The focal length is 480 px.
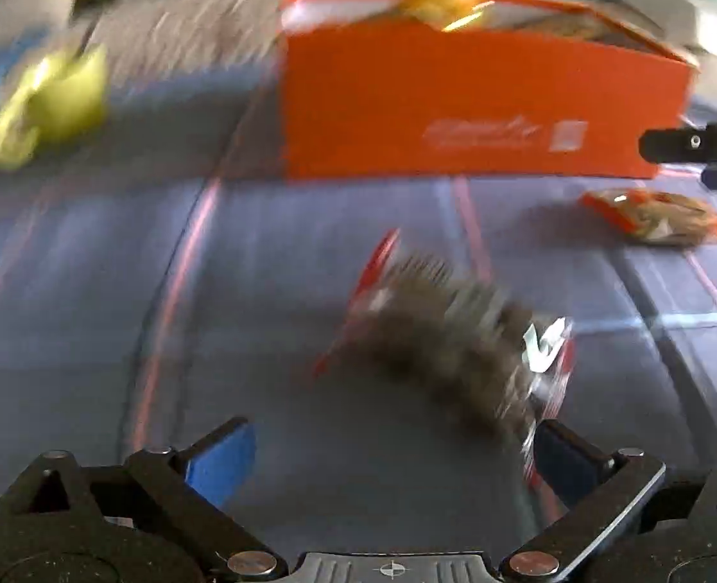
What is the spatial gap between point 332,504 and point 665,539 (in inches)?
4.82

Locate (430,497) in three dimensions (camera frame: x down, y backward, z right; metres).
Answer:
(0.073, -0.158, 0.025)

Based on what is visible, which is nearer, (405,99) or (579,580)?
(579,580)

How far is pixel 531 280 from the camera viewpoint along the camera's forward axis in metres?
0.24

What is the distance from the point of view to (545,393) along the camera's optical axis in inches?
6.67

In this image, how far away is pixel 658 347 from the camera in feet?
0.67

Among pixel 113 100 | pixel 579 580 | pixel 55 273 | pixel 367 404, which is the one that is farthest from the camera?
pixel 113 100

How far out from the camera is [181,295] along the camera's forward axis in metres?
0.23

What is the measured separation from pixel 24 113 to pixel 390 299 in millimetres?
421

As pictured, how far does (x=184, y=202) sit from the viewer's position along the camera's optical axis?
0.956ft

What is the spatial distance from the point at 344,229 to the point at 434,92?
4.04 inches

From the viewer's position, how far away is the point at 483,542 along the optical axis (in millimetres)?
145

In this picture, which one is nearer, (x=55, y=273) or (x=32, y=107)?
(x=55, y=273)

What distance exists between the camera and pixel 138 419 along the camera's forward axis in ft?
0.59

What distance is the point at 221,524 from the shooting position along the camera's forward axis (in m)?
0.07

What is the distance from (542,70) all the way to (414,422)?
22.7 centimetres

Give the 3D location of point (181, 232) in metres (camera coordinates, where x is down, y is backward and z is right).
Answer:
(-0.035, -0.269, -0.105)

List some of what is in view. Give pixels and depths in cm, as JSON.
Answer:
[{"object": "orange cardboard box", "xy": [471, 103], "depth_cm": 28.0}]
